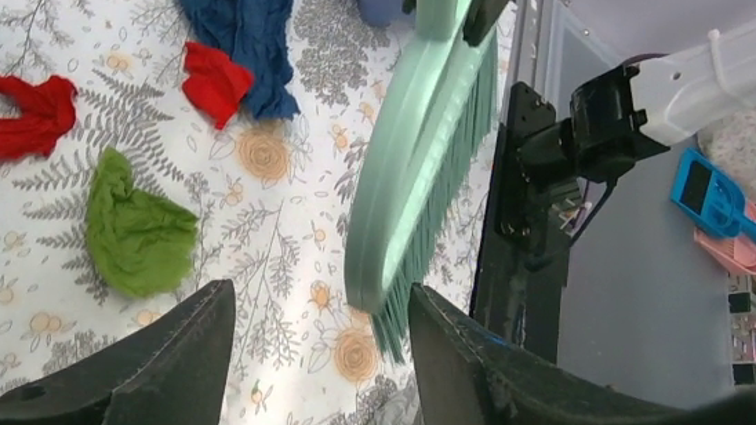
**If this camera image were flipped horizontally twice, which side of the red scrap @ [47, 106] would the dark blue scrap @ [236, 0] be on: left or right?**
Right.

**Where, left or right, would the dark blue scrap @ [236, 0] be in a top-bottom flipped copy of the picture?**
Left.

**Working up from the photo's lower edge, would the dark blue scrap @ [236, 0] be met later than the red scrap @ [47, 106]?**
Yes.

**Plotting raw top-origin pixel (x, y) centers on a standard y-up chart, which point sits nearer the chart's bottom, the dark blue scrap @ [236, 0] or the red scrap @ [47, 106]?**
The dark blue scrap.

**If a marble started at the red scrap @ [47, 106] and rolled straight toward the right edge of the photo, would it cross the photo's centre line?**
Yes.

